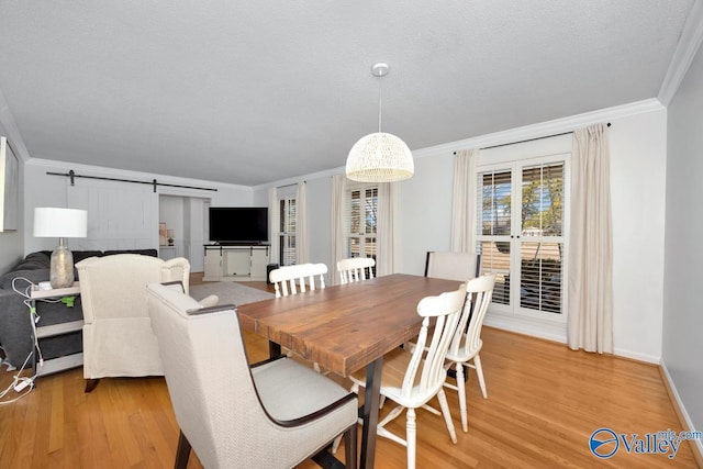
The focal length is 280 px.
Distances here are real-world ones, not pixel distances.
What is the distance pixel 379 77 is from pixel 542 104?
5.27ft

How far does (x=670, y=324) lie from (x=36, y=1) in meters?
4.55

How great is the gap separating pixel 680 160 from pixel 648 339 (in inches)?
61.6

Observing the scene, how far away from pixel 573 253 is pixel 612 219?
0.44 metres

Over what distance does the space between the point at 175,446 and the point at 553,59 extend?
130 inches

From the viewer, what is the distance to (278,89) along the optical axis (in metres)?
2.28

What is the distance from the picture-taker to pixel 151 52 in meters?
1.80

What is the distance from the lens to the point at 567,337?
9.31ft

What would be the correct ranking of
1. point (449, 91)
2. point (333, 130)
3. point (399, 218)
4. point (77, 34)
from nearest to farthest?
point (77, 34) < point (449, 91) < point (333, 130) < point (399, 218)

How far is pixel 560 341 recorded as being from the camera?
9.53ft

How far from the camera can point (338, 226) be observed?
501cm

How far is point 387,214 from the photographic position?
4.29 metres

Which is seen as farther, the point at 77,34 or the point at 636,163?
the point at 636,163

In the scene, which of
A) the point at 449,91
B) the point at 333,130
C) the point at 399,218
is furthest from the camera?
the point at 399,218

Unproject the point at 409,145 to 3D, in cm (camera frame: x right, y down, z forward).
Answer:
(78, -121, 376)

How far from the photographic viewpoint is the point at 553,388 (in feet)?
6.85

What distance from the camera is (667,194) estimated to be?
7.73 ft

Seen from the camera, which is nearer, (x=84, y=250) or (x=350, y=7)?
(x=350, y=7)

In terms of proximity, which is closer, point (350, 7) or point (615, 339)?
point (350, 7)

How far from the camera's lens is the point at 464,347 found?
68.9 inches

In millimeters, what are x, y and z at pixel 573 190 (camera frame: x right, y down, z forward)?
(2241, -443, 2791)

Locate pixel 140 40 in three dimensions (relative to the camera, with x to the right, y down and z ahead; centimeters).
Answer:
(-129, -119, 169)

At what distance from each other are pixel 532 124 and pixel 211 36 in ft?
10.2
